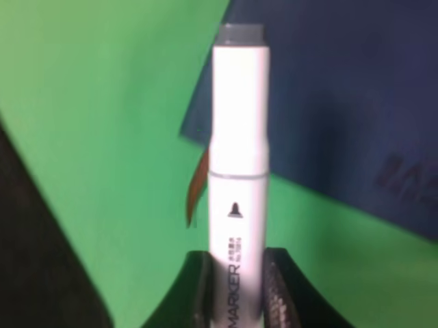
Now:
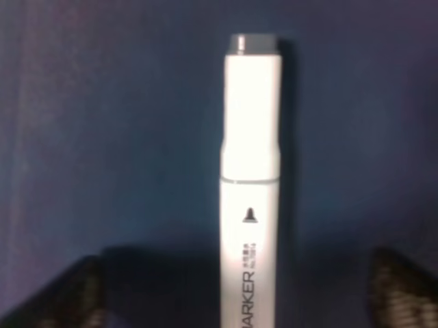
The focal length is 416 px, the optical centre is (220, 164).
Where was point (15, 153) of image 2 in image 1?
out of view
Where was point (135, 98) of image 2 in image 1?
out of view
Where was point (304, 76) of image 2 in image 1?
out of view
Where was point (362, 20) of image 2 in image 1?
out of view
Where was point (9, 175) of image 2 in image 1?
out of view
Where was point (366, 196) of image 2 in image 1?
out of view
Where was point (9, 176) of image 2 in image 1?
out of view
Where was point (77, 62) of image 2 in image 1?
out of view
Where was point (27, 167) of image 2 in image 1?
out of view
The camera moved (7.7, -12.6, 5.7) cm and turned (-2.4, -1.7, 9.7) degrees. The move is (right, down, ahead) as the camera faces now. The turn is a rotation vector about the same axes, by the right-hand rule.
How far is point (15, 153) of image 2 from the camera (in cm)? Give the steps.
In image 1: out of view, so can't triangulate
Depth ≈ 13.1 cm
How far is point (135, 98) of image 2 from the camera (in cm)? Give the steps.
In image 1: out of view, so can't triangulate
Depth ≈ 12.7 cm
